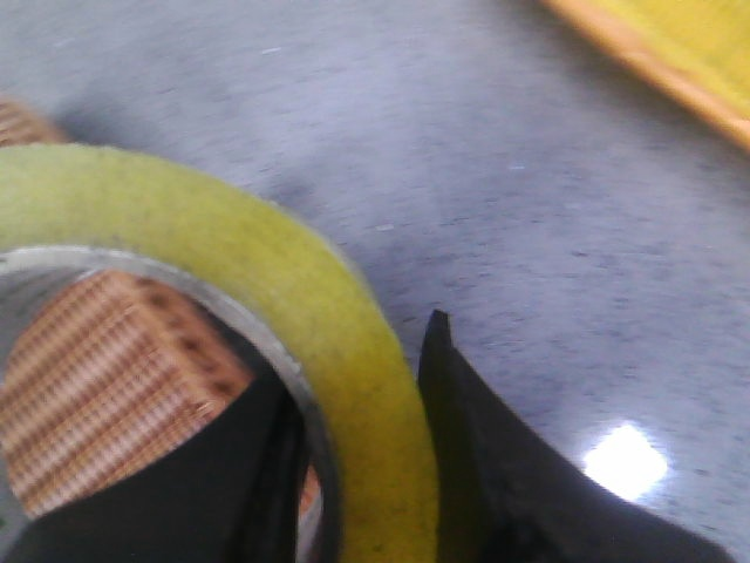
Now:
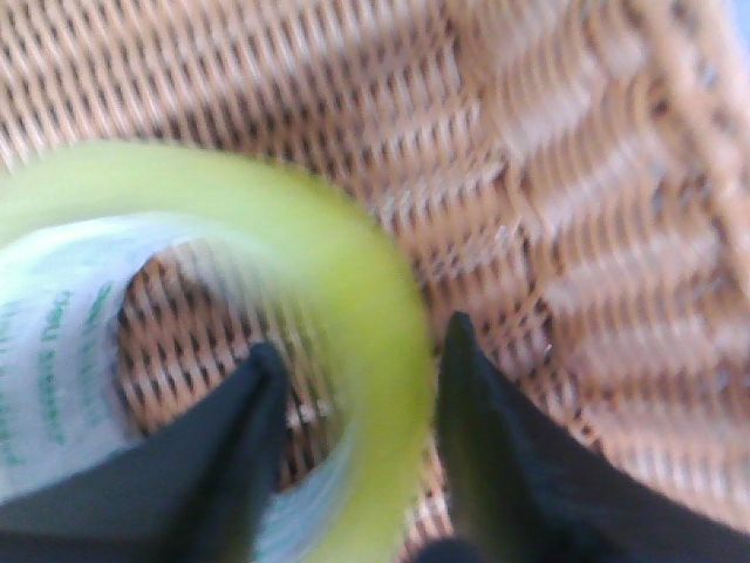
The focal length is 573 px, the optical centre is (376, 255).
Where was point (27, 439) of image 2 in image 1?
out of view
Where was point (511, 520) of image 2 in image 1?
on the gripper
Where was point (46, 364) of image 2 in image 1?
out of view
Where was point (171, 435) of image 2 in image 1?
on the gripper
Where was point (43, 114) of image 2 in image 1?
out of view
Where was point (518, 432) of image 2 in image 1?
on the gripper
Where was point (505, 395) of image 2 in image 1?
on the gripper
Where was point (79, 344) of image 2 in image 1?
out of view
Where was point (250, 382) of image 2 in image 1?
on the gripper
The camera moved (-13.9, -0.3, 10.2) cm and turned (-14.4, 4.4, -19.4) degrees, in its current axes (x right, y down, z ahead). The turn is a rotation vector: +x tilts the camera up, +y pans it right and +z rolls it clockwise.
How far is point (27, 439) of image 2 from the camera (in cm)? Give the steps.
Same point in image 1: out of view, so can't triangulate
Depth ≈ 14.5 cm
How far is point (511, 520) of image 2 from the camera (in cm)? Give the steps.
Same point in image 1: it moves with the camera, so can't triangulate
Depth ≈ 7.8 cm
